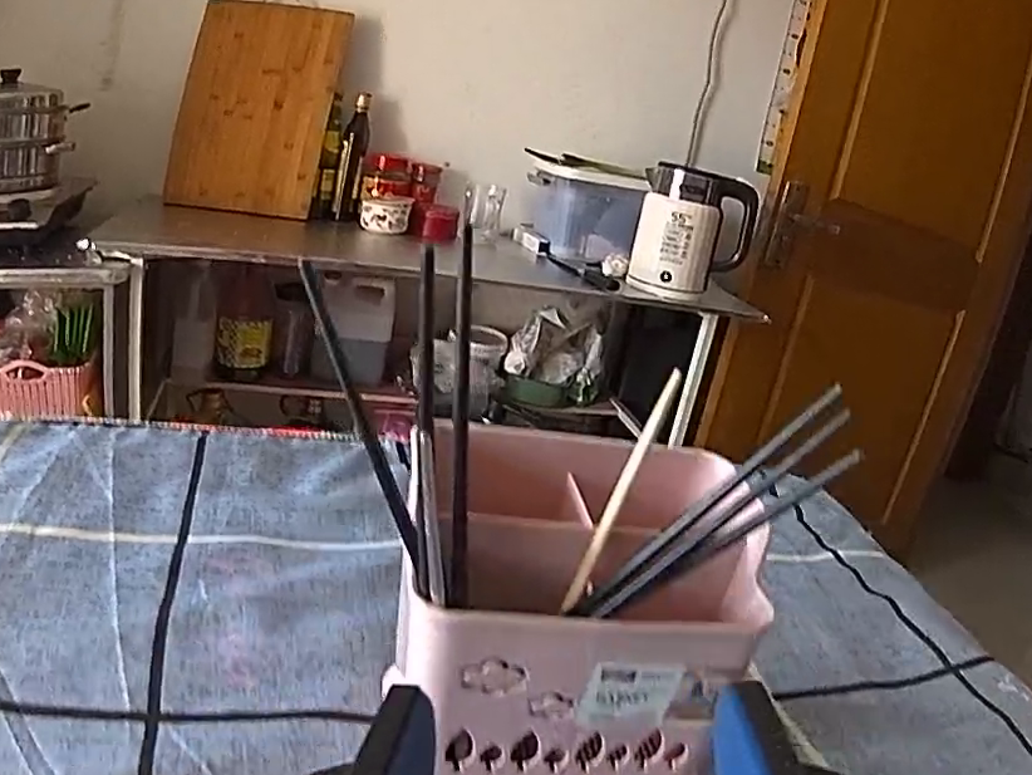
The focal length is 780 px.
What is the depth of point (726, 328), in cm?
156.4
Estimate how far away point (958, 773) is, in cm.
39.4
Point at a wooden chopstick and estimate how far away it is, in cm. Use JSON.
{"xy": [619, 494], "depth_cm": 31.8}
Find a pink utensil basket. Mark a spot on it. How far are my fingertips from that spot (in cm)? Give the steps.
Where the fingertips would meet: pixel (568, 706), depth ≈ 13.1 cm
Pink utensil basket: pixel (556, 715), depth ≈ 30.7 cm
Forward = object depth − fingertip depth = 30.7 − 13.1 = 17.6 cm
Right of the fingertips ≈ -0.5 cm
Down from the fingertips ≈ 5.1 cm
Distance = √(forward² + right² + down²) = √(17.6² + (-0.5)² + 5.1²) = 18.3 cm
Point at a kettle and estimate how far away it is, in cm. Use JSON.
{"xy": [682, 210], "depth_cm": 128.0}
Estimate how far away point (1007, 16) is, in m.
1.33
